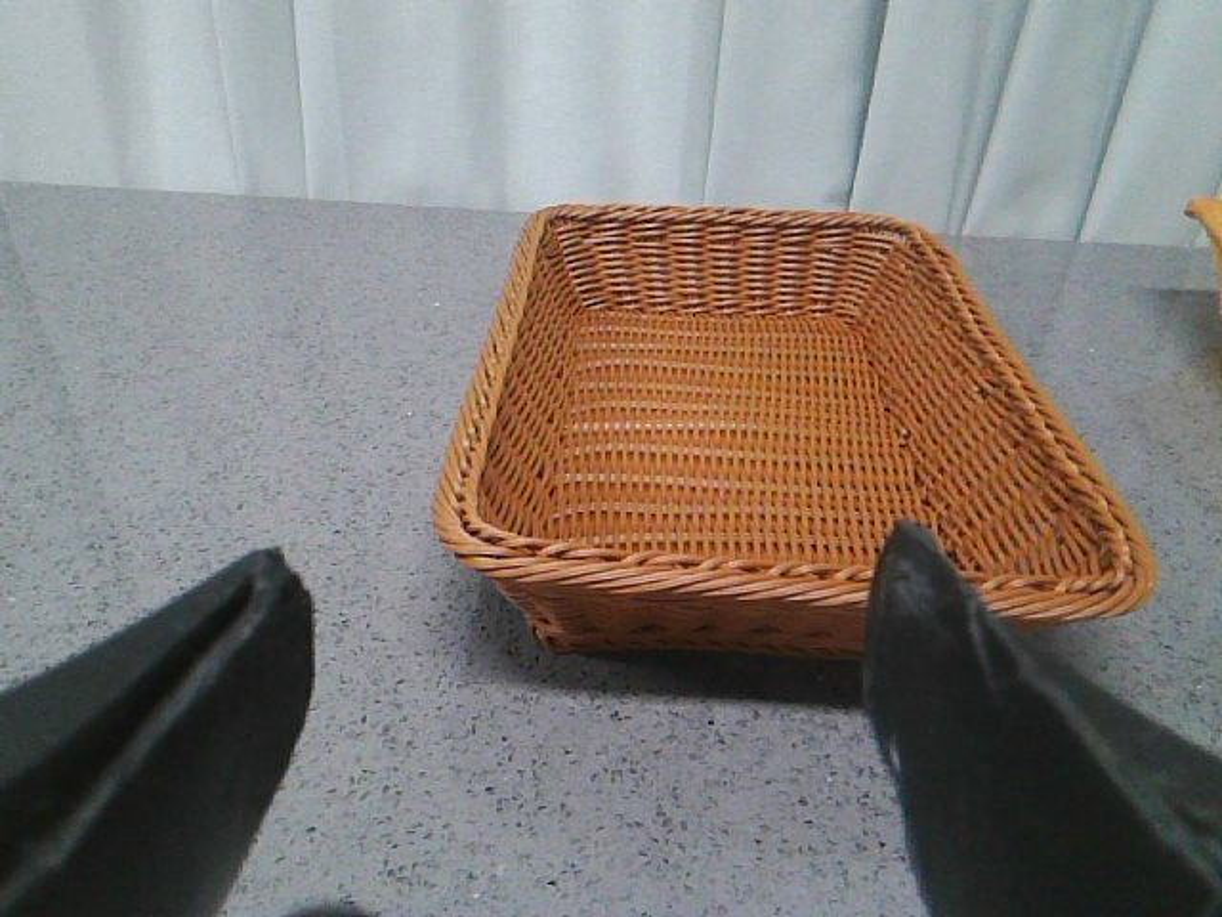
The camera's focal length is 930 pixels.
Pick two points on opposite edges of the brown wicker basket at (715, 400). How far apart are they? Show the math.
Physical size ≈ 24.4 cm
Edges: (454, 426), (1075, 435)
Size in the image = sqrt((1075 - 454)^2 + (435 - 426)^2) = 621 px
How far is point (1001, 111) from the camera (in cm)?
70.4
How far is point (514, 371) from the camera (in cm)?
41.5
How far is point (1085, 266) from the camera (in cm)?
71.2
